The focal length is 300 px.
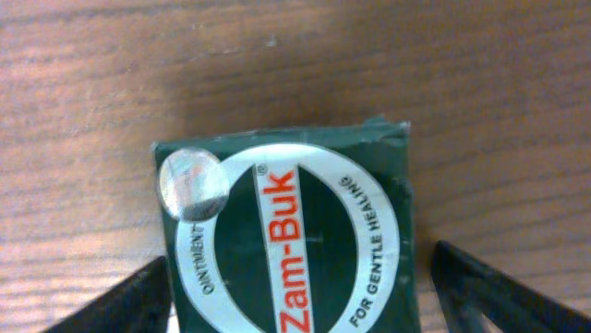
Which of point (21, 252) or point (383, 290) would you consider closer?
point (383, 290)

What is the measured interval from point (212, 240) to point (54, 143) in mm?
68

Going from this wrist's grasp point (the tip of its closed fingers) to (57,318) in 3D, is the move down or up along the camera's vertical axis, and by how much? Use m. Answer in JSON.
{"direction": "down", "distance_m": 0.020}

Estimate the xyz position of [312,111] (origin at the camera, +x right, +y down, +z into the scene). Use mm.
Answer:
(6, -17, 94)

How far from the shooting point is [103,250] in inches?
4.00

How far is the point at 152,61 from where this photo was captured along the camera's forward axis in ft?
0.306

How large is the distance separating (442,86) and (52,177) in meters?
0.130

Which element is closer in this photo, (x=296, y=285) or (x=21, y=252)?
(x=296, y=285)

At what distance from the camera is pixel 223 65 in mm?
93

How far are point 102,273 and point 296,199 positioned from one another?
0.260ft

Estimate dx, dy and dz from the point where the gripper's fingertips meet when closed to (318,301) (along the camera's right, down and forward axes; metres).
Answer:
(0.007, -0.001, -0.020)

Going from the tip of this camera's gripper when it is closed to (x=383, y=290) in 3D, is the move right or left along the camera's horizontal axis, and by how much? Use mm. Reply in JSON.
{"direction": "right", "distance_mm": 23}

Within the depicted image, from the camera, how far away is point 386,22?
0.090m

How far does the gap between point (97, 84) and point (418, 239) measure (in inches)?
4.53

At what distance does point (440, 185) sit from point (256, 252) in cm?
6.2

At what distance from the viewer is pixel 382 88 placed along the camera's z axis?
92mm

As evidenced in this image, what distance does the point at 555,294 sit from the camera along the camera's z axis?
9.9 centimetres

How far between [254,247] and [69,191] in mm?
71

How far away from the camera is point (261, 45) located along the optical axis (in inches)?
3.62

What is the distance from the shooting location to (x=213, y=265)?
74mm

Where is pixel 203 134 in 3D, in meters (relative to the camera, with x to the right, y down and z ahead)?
(-0.028, -0.010, 0.096)

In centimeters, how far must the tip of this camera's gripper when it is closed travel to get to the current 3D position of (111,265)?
6.3

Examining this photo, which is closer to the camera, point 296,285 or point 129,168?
point 296,285

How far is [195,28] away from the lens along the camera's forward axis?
0.092 metres

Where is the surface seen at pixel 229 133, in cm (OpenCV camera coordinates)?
(-2.0, -1.0, 9.5)
